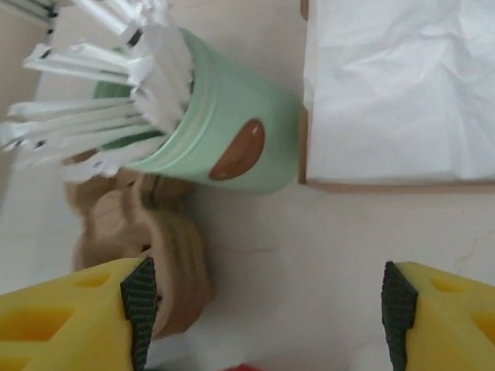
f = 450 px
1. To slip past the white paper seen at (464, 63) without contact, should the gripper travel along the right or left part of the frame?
left
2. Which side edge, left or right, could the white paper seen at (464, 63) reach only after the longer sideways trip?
left
